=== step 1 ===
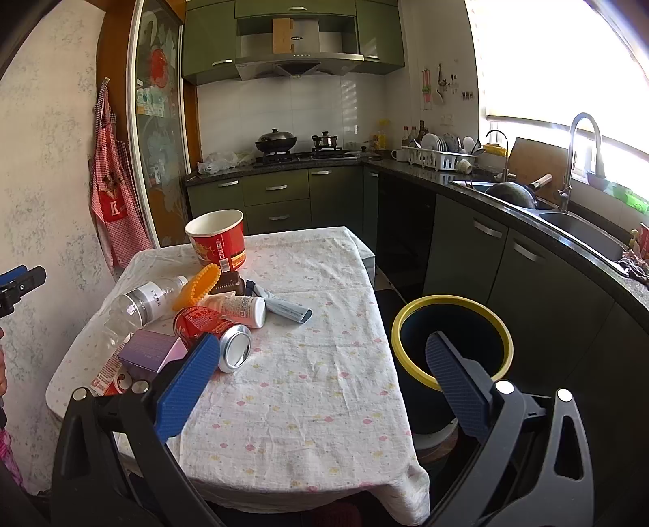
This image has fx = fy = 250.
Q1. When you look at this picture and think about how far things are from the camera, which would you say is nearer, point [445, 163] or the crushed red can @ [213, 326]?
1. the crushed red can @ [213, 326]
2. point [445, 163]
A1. 1

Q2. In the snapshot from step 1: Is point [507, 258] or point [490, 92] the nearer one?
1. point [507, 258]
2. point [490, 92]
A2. 1

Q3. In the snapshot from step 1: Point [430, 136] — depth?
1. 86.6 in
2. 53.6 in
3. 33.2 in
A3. 2

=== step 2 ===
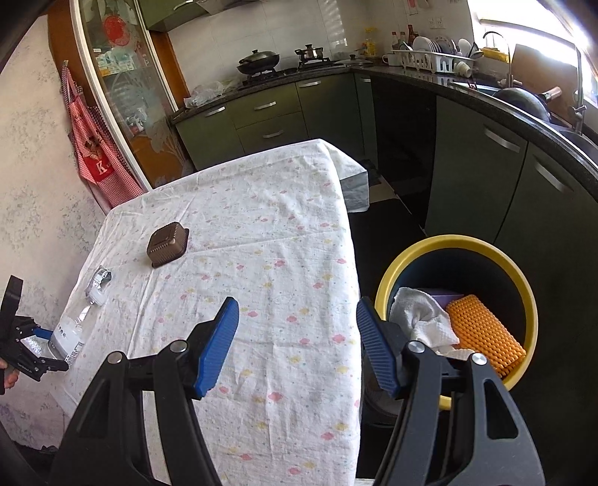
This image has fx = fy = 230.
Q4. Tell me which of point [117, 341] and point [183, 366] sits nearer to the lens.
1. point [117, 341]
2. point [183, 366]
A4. 2

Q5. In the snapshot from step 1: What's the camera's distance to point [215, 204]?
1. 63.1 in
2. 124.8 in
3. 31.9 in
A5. 1

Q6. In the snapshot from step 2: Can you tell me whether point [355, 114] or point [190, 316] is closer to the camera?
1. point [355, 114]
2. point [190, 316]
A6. 2

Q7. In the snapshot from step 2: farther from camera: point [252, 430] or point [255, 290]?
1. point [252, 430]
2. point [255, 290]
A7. 2

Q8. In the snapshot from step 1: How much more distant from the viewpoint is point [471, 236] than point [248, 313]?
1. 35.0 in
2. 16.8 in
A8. 2

